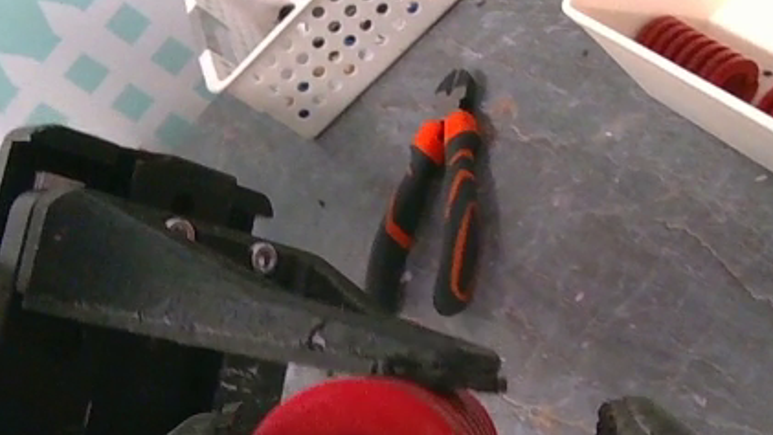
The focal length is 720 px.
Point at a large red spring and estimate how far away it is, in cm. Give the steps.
Position in the image: (667, 35)
Edges: (647, 24), (757, 86)
Span in pixels = √((757 - 647)² + (86 - 24)²) = 126 px
Physical span ≈ 5.6 cm
Distance = focal length · physical span / span in pixels = 720 · 5.6 / 126 = 32.0 cm
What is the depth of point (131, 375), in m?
0.152
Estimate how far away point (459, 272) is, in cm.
35.0
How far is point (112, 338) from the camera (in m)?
0.146
